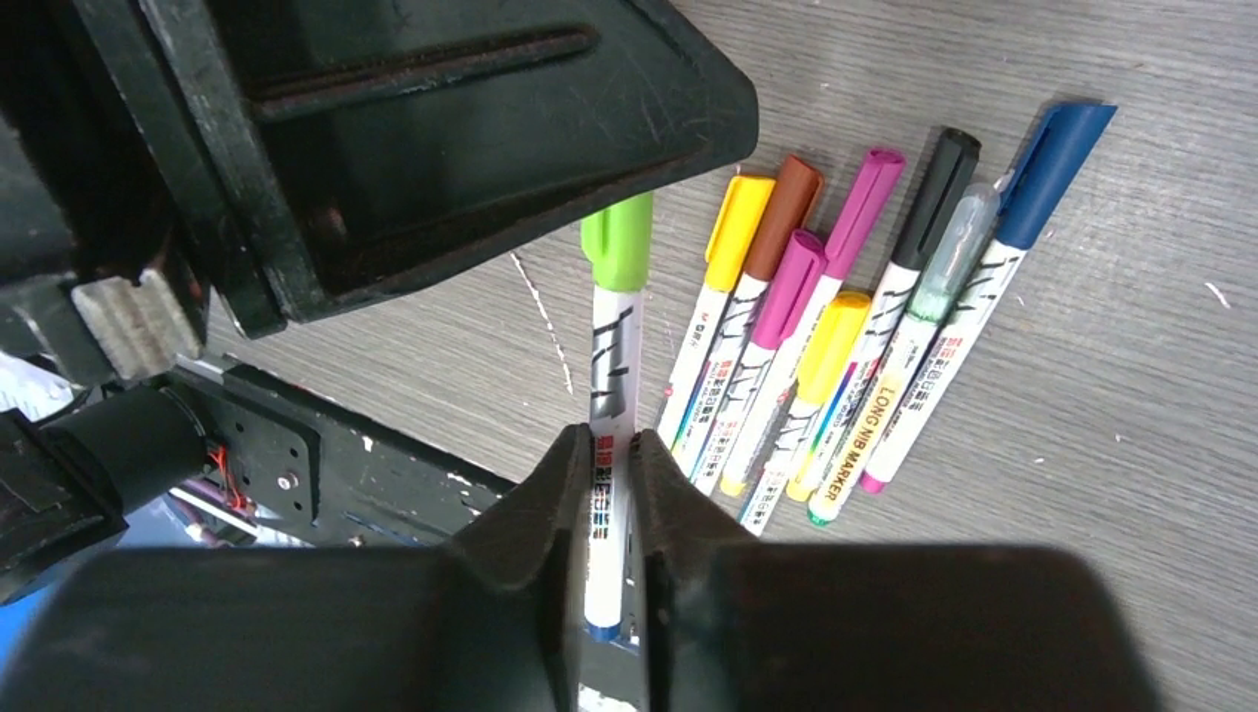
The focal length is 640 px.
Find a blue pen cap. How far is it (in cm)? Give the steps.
Position in the image: (1071, 126)
Endpoints: (1024, 153), (1070, 182)
Size in pixels = sqrt((1070 - 1024)^2 + (182 - 153)^2) = 54 px
True size ≈ 1.4 cm
Distance from the camera = focal length * true size / size in pixels = 640 * 1.4 / 54 = 16.6 cm
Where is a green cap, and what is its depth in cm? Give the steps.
Position in the image: (617, 226)
Endpoints: (582, 242), (649, 242)
Size in pixels = 649 - 582 = 67 px
True size ≈ 1.2 cm
Distance from the camera = focal length * true size / size in pixels = 640 * 1.2 / 67 = 11.5 cm
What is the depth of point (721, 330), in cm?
23.6
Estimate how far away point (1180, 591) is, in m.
0.220
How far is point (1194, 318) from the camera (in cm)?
18.6
